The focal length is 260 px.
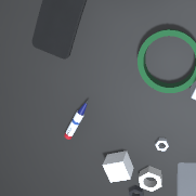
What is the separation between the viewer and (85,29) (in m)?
0.401

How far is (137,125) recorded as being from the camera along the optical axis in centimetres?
42.7

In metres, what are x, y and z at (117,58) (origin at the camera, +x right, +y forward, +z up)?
(0.030, 0.400, 0.062)

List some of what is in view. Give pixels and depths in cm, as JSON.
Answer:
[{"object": "nut", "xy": [161, 141], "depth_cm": 41.3}]

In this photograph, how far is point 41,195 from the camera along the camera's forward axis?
0.555 metres

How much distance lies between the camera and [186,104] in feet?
1.280

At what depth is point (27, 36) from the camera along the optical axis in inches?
17.17

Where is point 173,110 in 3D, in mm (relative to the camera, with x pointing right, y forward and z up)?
(120, 400, -22)

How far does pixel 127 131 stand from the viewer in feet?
1.432

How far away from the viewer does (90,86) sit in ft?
1.407

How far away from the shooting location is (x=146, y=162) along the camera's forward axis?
44.7cm
